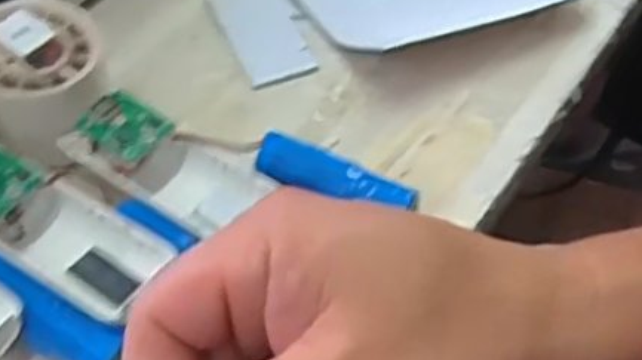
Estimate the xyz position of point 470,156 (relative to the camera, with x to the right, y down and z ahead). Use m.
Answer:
(0.069, -0.011, 0.427)

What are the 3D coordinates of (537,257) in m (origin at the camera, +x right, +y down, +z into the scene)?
(0.061, 0.022, 0.257)

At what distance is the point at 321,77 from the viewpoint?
46.0 centimetres

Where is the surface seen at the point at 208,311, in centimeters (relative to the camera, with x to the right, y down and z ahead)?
(-3.0, 3.5, 24.6)

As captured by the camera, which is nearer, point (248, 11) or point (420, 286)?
point (420, 286)

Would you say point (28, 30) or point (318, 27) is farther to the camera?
point (318, 27)

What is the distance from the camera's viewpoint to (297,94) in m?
0.452

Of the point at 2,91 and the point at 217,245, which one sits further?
the point at 2,91

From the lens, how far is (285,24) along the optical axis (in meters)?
0.483

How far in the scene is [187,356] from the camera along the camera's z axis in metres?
0.249

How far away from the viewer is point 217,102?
0.454 m

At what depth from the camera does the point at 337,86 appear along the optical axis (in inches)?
17.93

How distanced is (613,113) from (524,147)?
305mm

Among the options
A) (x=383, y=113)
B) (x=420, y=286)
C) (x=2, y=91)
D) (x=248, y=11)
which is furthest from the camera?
(x=248, y=11)

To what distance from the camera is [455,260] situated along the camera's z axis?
9.25 inches

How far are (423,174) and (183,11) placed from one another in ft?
0.546

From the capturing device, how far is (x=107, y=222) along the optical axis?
1.209ft

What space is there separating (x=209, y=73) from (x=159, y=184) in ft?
0.302

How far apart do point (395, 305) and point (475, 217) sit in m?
0.185

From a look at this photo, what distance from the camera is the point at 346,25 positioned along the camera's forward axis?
47.9cm

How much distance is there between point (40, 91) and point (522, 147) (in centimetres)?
21.5

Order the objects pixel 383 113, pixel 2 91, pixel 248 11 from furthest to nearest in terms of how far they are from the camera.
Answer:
pixel 248 11 → pixel 383 113 → pixel 2 91

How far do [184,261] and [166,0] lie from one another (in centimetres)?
28.3
